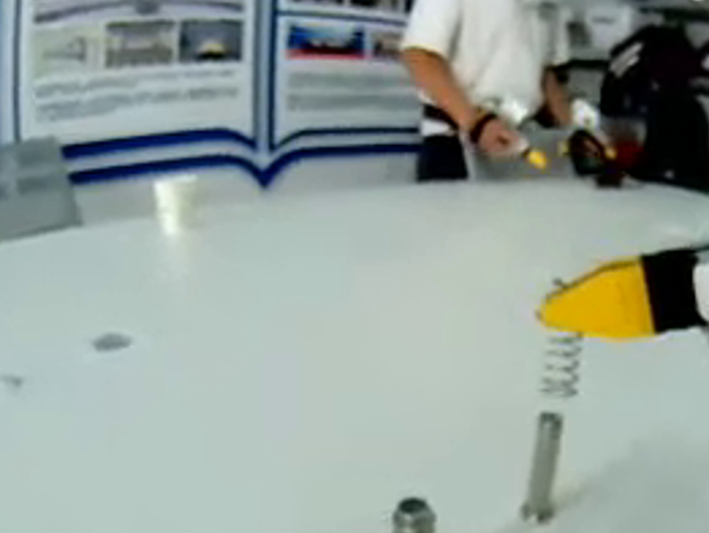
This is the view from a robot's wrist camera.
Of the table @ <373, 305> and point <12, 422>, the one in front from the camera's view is point <12, 422>.
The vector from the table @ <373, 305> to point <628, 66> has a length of 214.0 centimeters.
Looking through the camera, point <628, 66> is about 214.8 centimeters away.
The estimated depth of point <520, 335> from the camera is 48.6 centimeters.
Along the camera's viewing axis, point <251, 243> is 81.5 centimeters out.
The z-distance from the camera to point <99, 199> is 204.7 centimeters.
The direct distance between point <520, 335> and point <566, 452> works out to 18.3 centimeters.
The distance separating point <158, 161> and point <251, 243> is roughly 150.9 centimeters.
